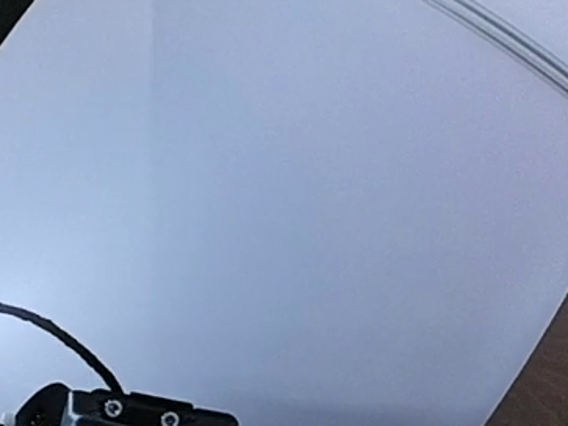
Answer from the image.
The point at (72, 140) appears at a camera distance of 75.2cm.
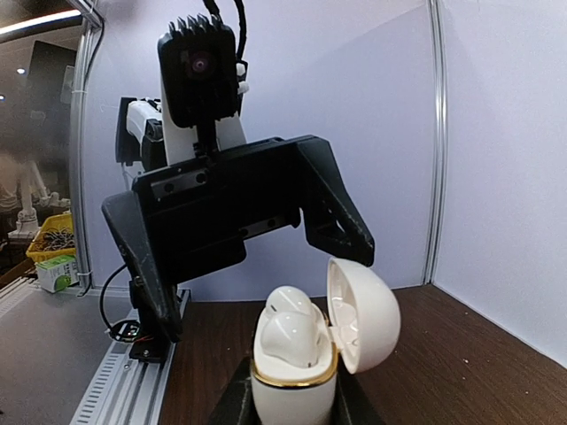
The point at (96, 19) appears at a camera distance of 54.9cm.
